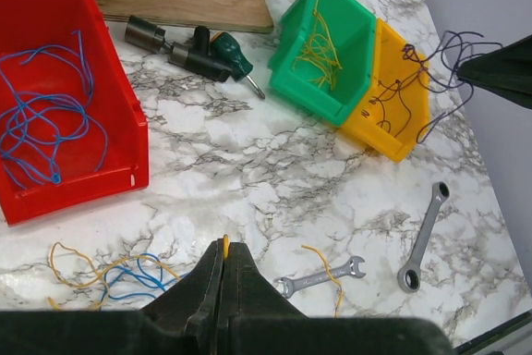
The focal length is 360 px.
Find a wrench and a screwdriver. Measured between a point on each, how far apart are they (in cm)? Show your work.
Wrench: at (407, 275), depth ≈ 52.1 cm
Screwdriver: at (225, 46), depth ≈ 44.0 cm
Difference in the image plane ≈ 39.3 cm
Depth difference = 52.1 − 44.0 = 8.1 cm
Total distance = √(difference in the image plane² + depth difference²) = √(39.3² + 8.1²) = 40.1 cm
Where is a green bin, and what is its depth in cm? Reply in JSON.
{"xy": [350, 21], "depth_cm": 53.8}
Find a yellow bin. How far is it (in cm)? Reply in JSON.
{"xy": [389, 117], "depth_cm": 57.4}
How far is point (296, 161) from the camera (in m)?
0.484
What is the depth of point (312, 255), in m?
0.453
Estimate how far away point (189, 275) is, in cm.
10.3
